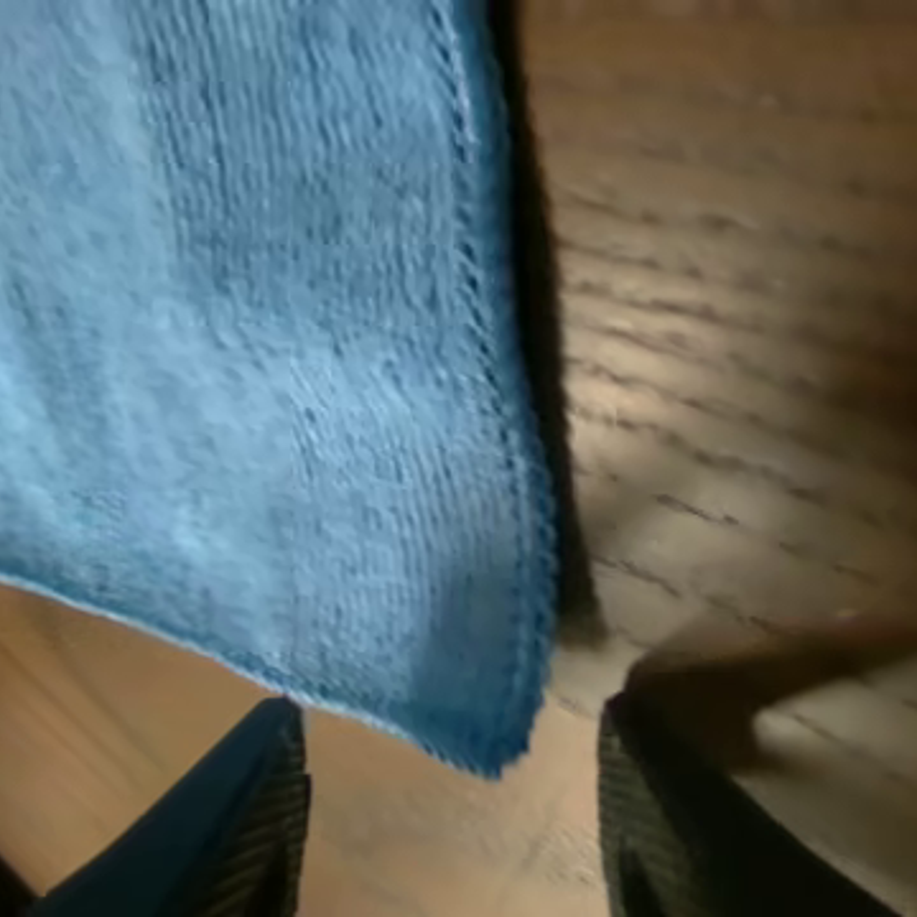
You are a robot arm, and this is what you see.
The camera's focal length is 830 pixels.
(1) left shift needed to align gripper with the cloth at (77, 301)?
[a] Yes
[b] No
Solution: [a] Yes
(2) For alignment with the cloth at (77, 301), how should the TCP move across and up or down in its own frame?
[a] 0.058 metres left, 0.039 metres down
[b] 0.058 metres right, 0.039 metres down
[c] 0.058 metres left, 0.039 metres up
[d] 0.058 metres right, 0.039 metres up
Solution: [c] 0.058 metres left, 0.039 metres up
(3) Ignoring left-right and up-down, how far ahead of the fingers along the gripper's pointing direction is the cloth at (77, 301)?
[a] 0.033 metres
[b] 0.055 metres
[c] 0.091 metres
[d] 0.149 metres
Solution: [b] 0.055 metres
